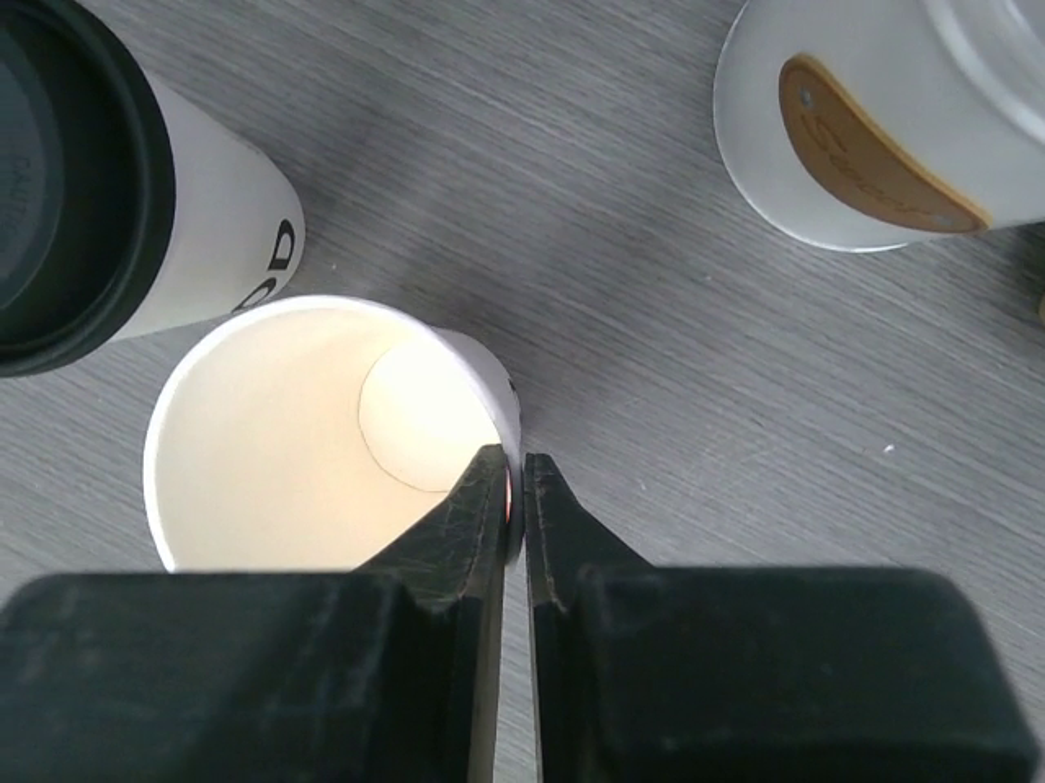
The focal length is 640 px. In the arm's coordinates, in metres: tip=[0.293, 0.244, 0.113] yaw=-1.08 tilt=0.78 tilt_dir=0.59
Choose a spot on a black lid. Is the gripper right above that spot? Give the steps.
Black lid: pixel (85, 145)
Spot straight below the gripper: (543, 413)
Error right in the image ≈ -0.085 m
Error up in the image ≈ 0.068 m
Image right, in the arm's axes = (cos(yaw), sin(yaw)) = (cos(-1.08), sin(-1.08)) = (0.471, -0.882)
Image up, in the arm's axes = (-sin(yaw), cos(yaw)) = (0.882, 0.471)
Move = error right * image right + error up * image up = -0.085 * (0.471, -0.882) + 0.068 * (0.882, 0.471) = (0.020, 0.107) m
Goal = tip + move = (0.293, 0.244) + (0.020, 0.107) = (0.313, 0.351) m
Distance to move = sqrt(0.020^2 + 0.107^2) = 0.109 m
Lined up (within 0.02 m)? 0.109 >= 0.02, so no
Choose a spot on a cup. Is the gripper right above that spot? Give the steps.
Cup: pixel (320, 420)
Spot straight below the gripper: (543, 413)
Error right in the image ≈ -0.067 m
Error up in the image ≈ 0.003 m
Image right, in the arm's axes = (cos(yaw), sin(yaw)) = (cos(-1.08), sin(-1.08)) = (0.471, -0.882)
Image up, in the arm's axes = (-sin(yaw), cos(yaw)) = (0.882, 0.471)
Move = error right * image right + error up * image up = -0.067 * (0.471, -0.882) + 0.003 * (0.882, 0.471) = (-0.029, 0.061) m
Goal = tip + move = (0.293, 0.244) + (-0.029, 0.061) = (0.264, 0.305) m
Distance to move = sqrt((-0.029)^2 + 0.061^2) = 0.068 m
Lined up (within 0.02 m)? 0.068 >= 0.02, so no
